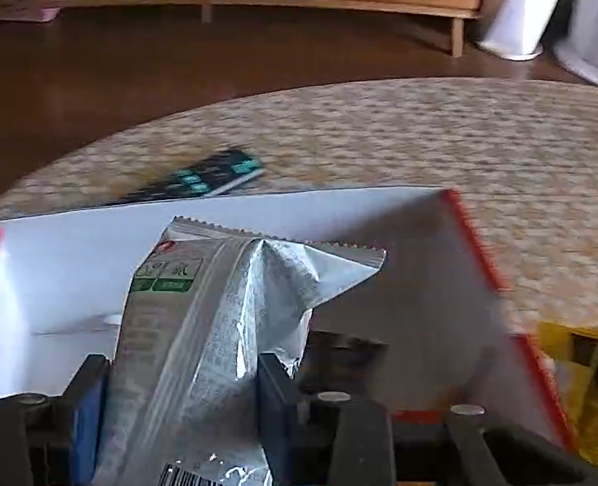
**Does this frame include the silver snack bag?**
Yes.

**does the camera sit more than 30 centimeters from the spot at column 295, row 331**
No.

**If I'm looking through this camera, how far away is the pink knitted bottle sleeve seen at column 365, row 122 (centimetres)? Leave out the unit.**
Not found.

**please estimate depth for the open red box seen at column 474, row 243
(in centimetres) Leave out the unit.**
33.9

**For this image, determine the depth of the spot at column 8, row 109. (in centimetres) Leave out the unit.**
146.1

